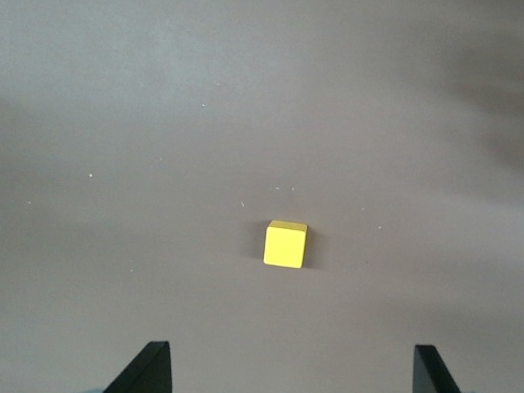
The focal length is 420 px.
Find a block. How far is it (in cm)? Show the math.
Pixel: (286, 244)
Endpoints: (282, 267), (287, 222)
Size in pixels = √((287 - 282)² + (267 - 222)²) = 45 px
Physical size ≈ 5.9 cm
Distance = focal length × physical size / size in pixels = 420 × 5.9 / 45 = 55.1 cm
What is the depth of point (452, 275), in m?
0.576
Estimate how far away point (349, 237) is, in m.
0.575
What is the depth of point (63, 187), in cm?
58.2
